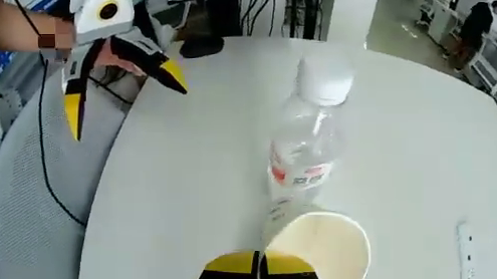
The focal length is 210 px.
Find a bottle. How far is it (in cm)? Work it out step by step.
Position in the image: (305, 147)
Endpoints: (276, 123), (341, 133)
Size in pixels = √((341 − 276)² + (133 − 123)²) = 66 px
Real size ≈ 4.7 cm
Depth = focal length × real size ÷ size in pixels = 210 × 4.7 ÷ 66 = 15.0 cm
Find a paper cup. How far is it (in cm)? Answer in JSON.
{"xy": [323, 237], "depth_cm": 10.1}
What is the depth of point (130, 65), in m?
0.249
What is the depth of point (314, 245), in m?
0.101
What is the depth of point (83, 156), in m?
0.261
